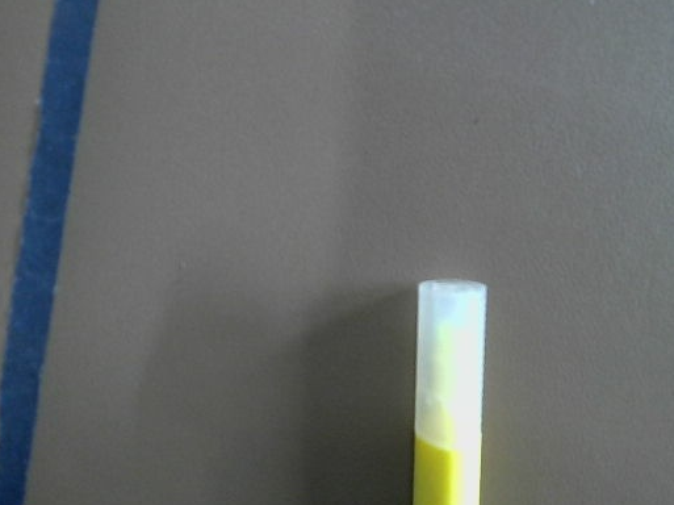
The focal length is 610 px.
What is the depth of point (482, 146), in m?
0.143
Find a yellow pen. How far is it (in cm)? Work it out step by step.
Pixel: (449, 305)
Opposite edges: (415, 410), (480, 412)
Apparent size = sqrt((480 - 415)^2 + (412 - 410)^2) = 65 px
True size: about 1.5 cm
Depth = focal length * true size / apparent size = 610 * 1.5 / 65 = 14.1 cm
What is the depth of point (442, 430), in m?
0.137
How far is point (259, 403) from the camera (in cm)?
14.9
